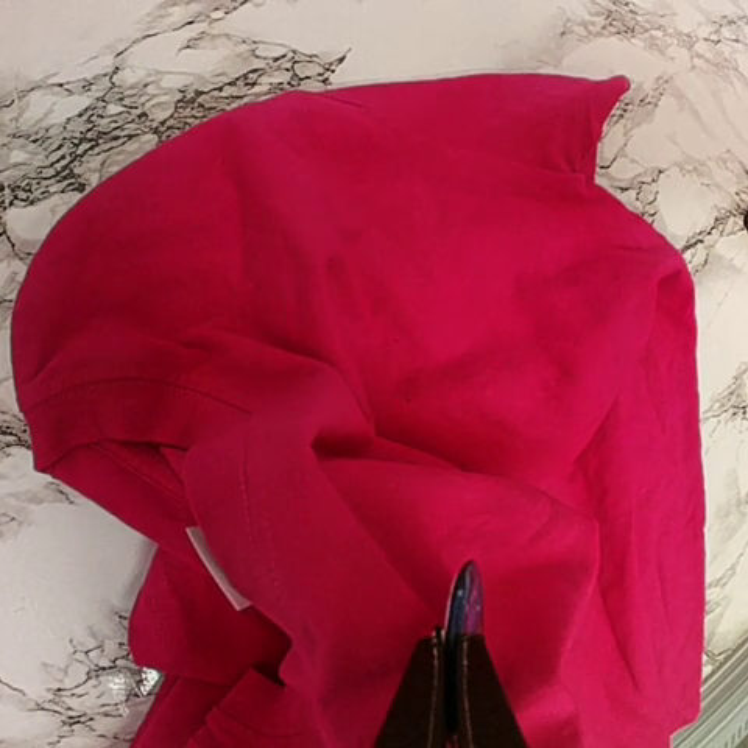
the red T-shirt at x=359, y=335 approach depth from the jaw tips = 12.0 cm
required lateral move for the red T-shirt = left
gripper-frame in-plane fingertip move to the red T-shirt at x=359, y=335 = left 3.3 cm and up 2.3 cm
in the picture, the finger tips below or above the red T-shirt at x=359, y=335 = below
